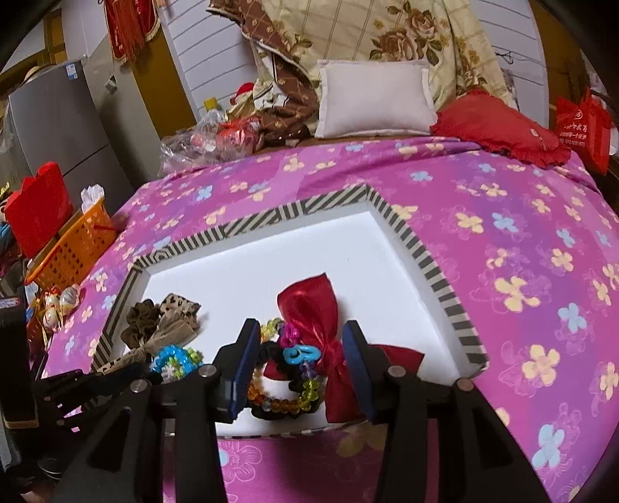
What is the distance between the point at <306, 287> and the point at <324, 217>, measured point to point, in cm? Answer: 13.6 centimeters
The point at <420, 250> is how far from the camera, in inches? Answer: 6.6 inches
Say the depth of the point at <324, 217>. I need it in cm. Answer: 27.6 centimeters
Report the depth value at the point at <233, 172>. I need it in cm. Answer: 55.0 centimeters
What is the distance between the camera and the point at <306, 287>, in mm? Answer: 163 millimeters
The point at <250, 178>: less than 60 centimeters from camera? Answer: Yes
